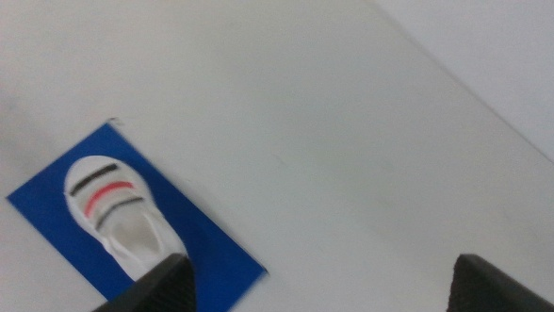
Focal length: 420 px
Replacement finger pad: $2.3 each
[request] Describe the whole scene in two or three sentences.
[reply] A small white shoe-like item with dark and red stripes lies on a flat blue rectangle at the lower left. The pale surface around it is mostly empty, and the dark tips of the gripper show along the bottom edge.
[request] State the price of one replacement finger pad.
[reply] $2.3 each
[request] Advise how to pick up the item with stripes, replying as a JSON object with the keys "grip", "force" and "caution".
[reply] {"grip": "close the fingers across its narrow sides", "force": "gentle", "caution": "avoid catching the surface beneath it"}
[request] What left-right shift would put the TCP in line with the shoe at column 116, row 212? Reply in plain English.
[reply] That's 14.7 cm to the left.
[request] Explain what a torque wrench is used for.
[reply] It tightens a bolt or nut to a chosen torque.
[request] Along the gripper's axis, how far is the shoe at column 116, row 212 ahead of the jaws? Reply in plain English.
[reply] Around 19.3 cm to go.
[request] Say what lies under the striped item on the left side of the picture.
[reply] It is a flat blue rectangle, set at an angle on the pale surface.
